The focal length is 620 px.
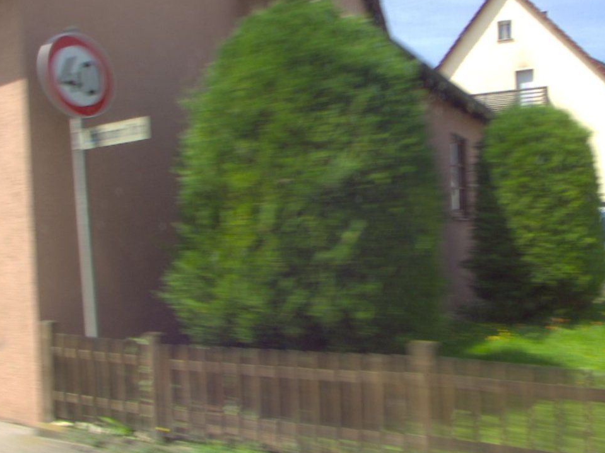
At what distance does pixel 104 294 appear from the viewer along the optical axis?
17.1 ft

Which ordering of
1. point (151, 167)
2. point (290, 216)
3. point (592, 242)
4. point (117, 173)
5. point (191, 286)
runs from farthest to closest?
1. point (592, 242)
2. point (151, 167)
3. point (117, 173)
4. point (191, 286)
5. point (290, 216)

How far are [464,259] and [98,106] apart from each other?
7112 millimetres

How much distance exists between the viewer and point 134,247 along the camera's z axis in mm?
5559

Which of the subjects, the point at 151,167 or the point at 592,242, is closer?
the point at 151,167

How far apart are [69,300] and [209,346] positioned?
3.82 ft

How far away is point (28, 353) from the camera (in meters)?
4.68

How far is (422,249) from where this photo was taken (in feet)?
14.3

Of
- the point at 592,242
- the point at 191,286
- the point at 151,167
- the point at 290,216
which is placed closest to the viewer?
the point at 290,216

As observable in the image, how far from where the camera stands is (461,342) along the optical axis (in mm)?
7017

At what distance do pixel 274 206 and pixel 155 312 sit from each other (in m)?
2.14

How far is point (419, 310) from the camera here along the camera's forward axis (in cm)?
446

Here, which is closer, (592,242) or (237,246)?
(237,246)

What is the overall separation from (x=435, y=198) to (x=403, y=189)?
1.51 feet

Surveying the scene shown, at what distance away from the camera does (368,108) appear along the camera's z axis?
432 cm

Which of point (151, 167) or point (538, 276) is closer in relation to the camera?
point (151, 167)

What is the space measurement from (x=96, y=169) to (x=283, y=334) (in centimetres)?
219

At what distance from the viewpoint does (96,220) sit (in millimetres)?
5185

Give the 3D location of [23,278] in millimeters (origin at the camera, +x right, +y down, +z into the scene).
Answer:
(-2110, 378, 4696)

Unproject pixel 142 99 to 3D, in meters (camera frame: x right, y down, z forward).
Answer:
(-1.45, -1.11, 5.72)

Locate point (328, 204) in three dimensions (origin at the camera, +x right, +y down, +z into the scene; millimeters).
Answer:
(177, -142, 4149)

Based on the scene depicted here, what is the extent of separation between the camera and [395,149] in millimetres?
4311

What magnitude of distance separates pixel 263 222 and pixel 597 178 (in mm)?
5467
